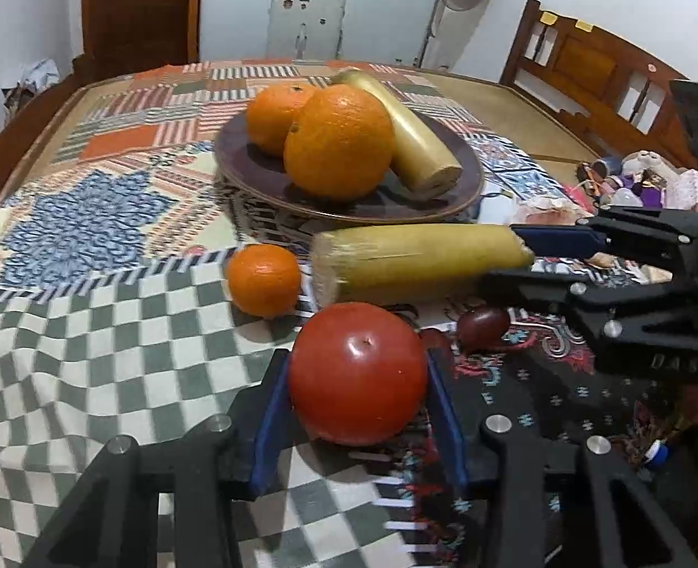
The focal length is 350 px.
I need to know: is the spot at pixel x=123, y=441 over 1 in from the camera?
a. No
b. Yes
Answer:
b. Yes
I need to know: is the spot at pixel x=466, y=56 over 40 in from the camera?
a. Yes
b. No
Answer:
a. Yes
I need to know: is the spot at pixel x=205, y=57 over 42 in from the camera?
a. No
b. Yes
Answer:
b. Yes
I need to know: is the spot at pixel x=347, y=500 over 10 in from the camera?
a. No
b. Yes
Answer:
a. No
